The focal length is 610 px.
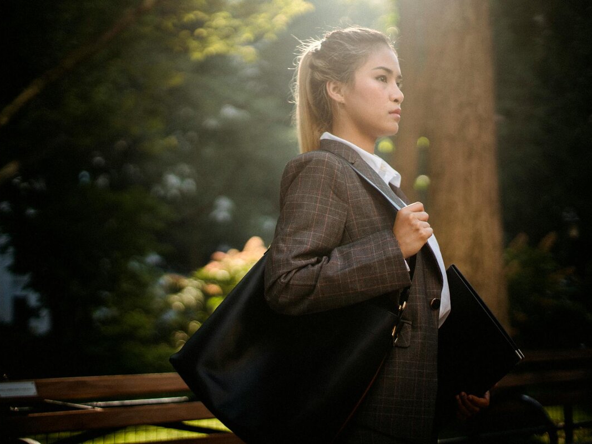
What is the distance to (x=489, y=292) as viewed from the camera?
512cm

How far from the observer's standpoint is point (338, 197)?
6.20 ft

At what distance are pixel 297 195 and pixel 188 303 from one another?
8.43 meters

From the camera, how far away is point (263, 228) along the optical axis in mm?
20615

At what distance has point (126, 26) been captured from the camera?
25.5 feet

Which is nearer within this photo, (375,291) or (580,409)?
(375,291)

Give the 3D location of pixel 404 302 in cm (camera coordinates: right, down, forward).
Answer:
(33, 24, 184)

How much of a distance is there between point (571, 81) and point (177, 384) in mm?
10389

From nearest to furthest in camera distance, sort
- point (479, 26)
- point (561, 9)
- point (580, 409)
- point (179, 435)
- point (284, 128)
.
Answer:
point (479, 26)
point (179, 435)
point (580, 409)
point (561, 9)
point (284, 128)

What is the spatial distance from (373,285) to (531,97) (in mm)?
11636

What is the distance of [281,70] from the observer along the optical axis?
68.2 feet

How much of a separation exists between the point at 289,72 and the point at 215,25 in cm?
1292

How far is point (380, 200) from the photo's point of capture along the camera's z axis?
6.36ft

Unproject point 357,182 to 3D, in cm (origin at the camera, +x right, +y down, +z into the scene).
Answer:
(19, -12, 193)

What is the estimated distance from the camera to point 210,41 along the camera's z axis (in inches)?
316

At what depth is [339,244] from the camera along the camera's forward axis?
6.27 feet

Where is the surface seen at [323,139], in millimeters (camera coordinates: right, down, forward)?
(95, -289, 2142)

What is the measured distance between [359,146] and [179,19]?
251 inches

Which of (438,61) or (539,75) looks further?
(539,75)

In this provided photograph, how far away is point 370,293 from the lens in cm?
175

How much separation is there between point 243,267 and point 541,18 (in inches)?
273

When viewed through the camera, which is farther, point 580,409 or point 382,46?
point 580,409

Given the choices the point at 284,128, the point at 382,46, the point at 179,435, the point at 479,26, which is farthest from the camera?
the point at 284,128
